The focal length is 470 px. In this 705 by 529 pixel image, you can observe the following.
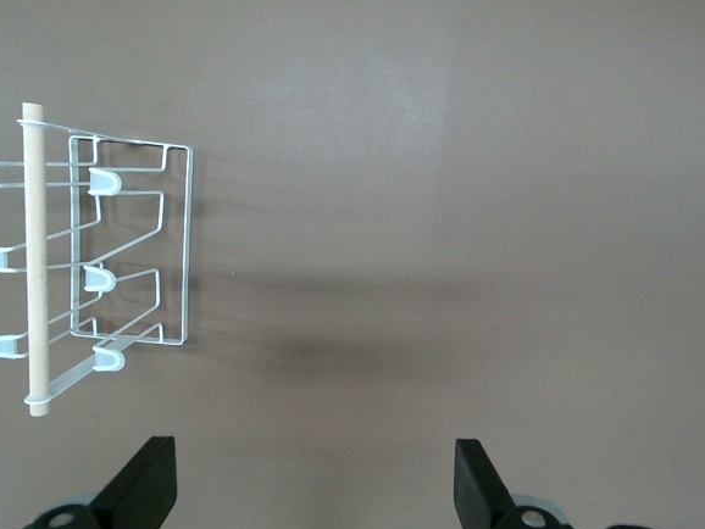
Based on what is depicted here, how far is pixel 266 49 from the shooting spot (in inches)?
19.64

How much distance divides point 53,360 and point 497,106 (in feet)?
1.932

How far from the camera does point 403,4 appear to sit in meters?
0.490

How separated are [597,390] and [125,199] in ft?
1.952

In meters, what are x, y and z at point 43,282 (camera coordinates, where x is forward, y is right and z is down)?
(0.369, -0.245, 0.014)

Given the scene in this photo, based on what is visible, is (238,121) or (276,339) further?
(276,339)

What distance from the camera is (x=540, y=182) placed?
522mm

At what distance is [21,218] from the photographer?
1.746 feet

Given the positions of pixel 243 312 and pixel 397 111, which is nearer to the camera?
pixel 397 111

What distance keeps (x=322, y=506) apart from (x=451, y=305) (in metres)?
0.305

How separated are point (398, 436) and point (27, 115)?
0.496 meters

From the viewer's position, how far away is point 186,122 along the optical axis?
1.681 ft

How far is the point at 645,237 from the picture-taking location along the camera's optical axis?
1.747 feet

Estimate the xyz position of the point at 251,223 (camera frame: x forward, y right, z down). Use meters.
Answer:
(0.532, -0.113, -0.046)

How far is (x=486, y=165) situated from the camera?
519mm

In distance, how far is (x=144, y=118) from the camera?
512mm

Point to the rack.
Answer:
[100,262]
